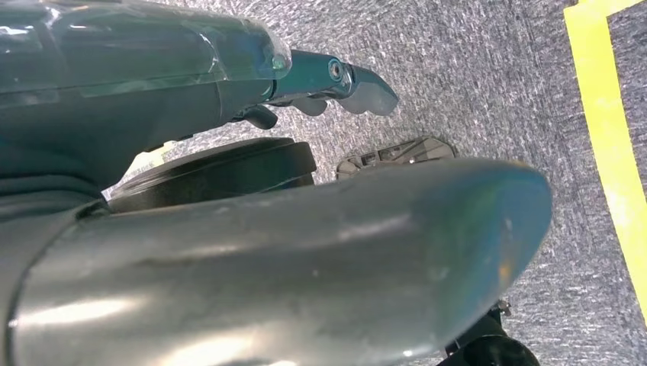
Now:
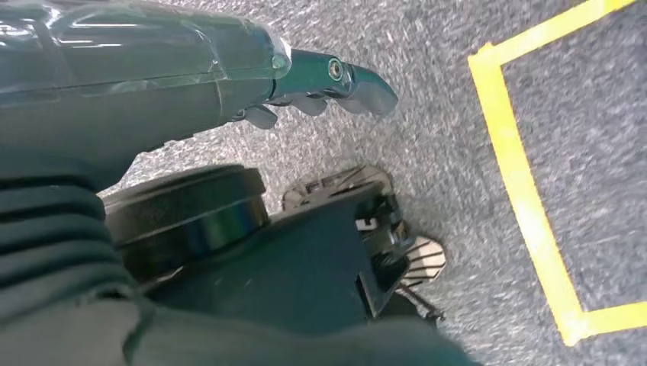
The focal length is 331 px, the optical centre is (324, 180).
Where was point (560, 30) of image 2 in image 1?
out of view
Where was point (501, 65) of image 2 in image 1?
[609, 17]
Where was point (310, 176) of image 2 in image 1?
[366, 147]
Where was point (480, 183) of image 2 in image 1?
[563, 161]
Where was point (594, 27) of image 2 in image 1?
out of view
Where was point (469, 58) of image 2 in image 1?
[566, 10]
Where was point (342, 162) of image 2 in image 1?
[401, 133]
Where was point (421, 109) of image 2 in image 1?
[497, 74]
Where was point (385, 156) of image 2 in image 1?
[451, 128]
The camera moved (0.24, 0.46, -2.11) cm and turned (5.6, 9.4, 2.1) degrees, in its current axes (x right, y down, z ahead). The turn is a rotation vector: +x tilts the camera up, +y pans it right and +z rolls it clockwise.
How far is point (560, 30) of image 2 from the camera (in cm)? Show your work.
In image 1: out of view, so can't triangulate
Depth ≈ 40.8 cm
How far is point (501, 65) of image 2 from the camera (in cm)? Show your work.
In image 1: (609, 17)
Lens distortion: small
With the camera's turn undone = (609, 17) rotated by (-5.6, -9.4, -2.1) degrees = (512, 63)
Shift in x = 512 - 501 = 11 px
Pixels from centre = 512 - 324 = 188 px
Depth = (focal length · move right - pixels from centre · move ahead) / shift = (331 · 0.24 - 188 · (-2.11)) / 11 = (79.44 - (-396.68)) / 11 = 476.12 / 11 = 43.3 cm
